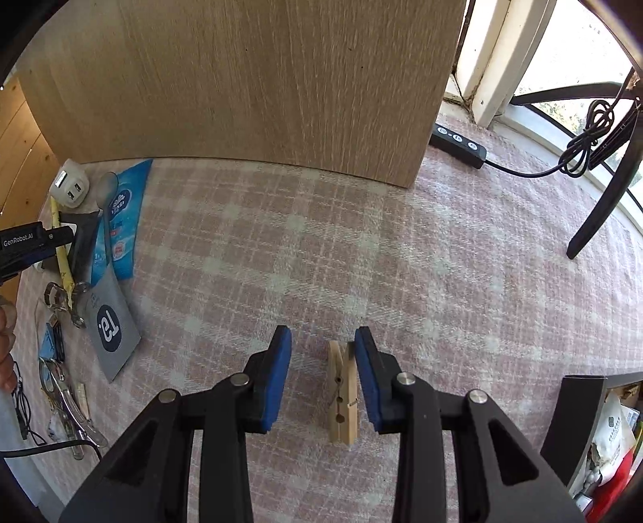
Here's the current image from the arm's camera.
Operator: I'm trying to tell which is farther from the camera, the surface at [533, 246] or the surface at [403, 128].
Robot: It would be the surface at [533, 246].
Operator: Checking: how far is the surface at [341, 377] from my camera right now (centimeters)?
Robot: I'd say 12 centimeters.
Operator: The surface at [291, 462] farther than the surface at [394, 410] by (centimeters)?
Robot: About 5 centimeters.
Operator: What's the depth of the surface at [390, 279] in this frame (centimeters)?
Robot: 14 centimeters from the camera.
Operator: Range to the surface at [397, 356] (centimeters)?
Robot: The surface at [397, 356] sits about 13 centimeters away.
